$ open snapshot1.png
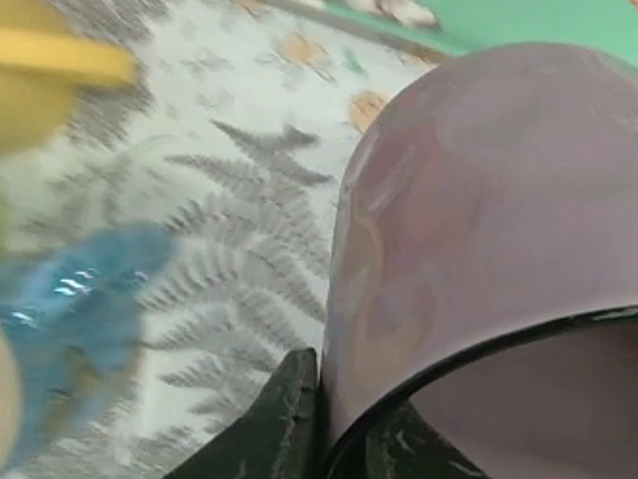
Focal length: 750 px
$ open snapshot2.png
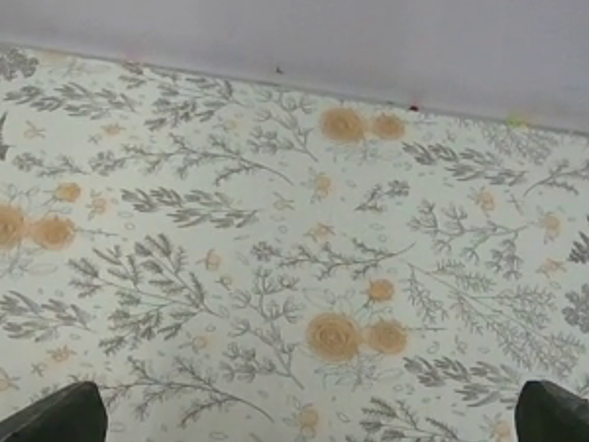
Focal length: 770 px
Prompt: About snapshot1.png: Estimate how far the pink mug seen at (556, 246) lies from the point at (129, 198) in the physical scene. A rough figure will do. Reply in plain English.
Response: Around 28cm, point to point.

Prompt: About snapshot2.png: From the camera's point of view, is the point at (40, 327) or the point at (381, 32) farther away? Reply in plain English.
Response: The point at (381, 32) is the more distant one.

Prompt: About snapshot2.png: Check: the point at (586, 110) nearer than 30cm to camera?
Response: No.

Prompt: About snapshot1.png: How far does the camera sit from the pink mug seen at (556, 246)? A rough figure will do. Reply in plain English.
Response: Roughly 10cm.

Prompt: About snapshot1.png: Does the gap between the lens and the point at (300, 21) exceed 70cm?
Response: No.

